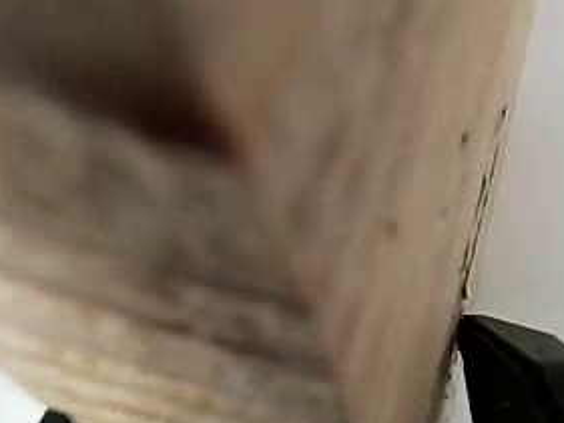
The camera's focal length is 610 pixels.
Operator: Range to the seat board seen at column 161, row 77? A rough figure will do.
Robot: I'd say 4 centimeters.
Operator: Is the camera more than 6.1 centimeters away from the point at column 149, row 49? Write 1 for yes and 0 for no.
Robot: 0
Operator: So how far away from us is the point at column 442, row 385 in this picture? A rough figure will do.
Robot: It's roughly 8 centimeters from the lens.
